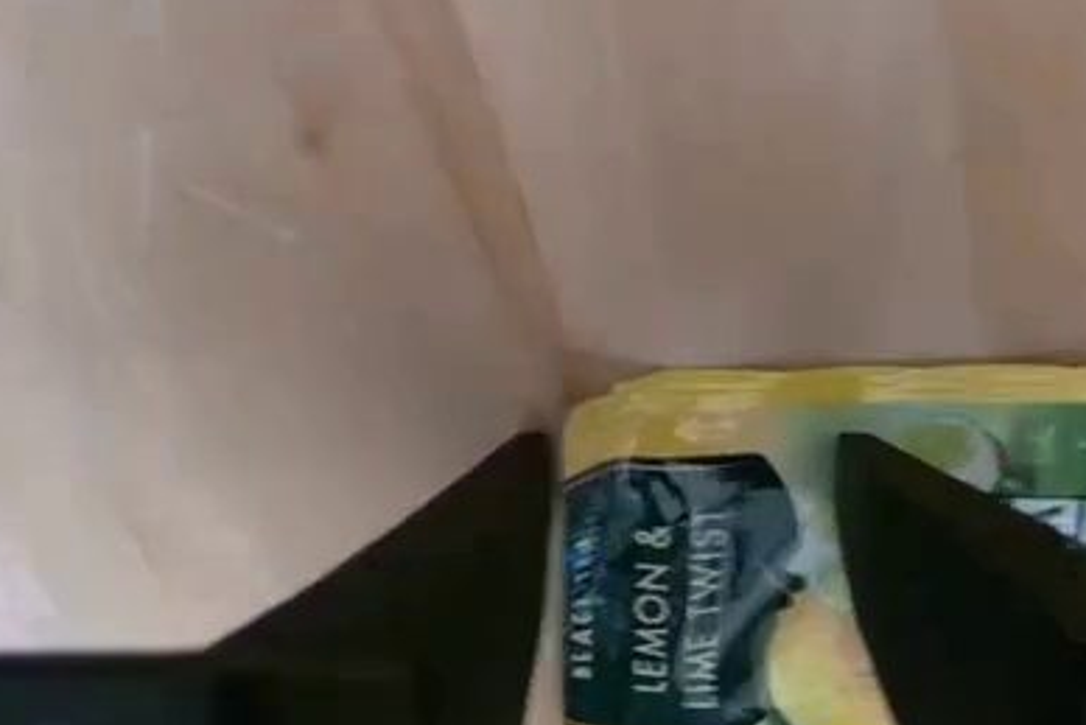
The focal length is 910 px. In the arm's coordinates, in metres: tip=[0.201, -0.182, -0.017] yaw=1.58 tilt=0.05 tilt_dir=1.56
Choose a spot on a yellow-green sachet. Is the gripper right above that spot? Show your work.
Yellow-green sachet: pixel (1056, 452)
Spot straight below the gripper: (698, 479)
Gap right in the picture: about 0.040 m
Gap up in the picture: about 0.008 m
Picture right, in the arm's axes = (cos(yaw), sin(yaw)) = (cos(1.58), sin(1.58)) = (-0.009, 1.000)
Picture up, in the arm's axes = (-sin(yaw), cos(yaw)) = (-1.000, -0.009)
Move = gap right * picture right + gap up * picture up = 0.040 * (-0.009, 1.000) + 0.008 * (-1.000, -0.009) = (-0.008, 0.040) m
Goal = tip + move = (0.201, -0.182) + (-0.008, 0.040) = (0.193, -0.142) m
Distance to move = sqrt((-0.008)^2 + 0.040^2) = 0.041 m
Lined up (within 0.02 m)? 0.041 >= 0.02, so no
